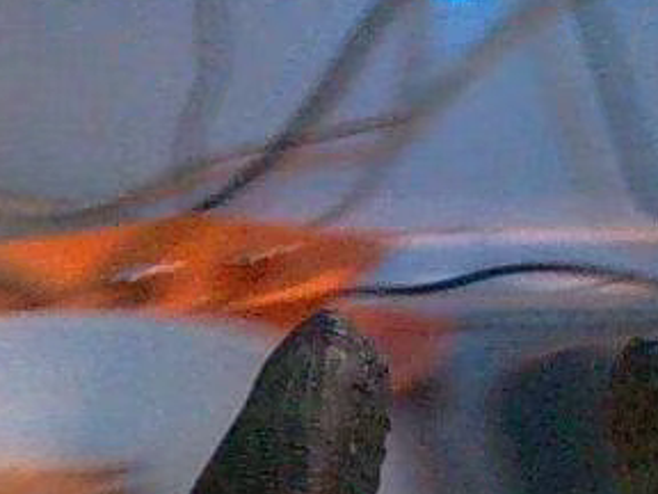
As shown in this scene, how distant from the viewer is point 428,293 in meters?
0.581

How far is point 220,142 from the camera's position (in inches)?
22.85

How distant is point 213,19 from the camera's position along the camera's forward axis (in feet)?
1.874

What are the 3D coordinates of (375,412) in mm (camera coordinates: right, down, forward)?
(5, 17, 94)

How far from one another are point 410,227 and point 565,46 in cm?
15.0

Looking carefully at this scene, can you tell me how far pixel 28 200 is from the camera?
59.3 cm

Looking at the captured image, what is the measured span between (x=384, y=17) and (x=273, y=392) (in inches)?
19.81

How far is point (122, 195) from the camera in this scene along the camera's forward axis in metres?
0.586

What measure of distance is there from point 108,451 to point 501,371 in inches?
9.98

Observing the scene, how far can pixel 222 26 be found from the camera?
0.571m

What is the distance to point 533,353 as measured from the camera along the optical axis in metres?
0.477

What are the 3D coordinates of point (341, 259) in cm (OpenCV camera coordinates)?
(0.7, 0.6, 44.7)

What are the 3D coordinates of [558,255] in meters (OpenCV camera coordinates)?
(0.149, 0.005, 0.587)

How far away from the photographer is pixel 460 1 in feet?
1.844

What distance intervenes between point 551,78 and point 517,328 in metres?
0.168

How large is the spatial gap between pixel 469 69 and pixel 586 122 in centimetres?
8.2

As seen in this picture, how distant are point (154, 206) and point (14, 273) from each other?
0.134 meters

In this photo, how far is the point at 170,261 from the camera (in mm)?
494
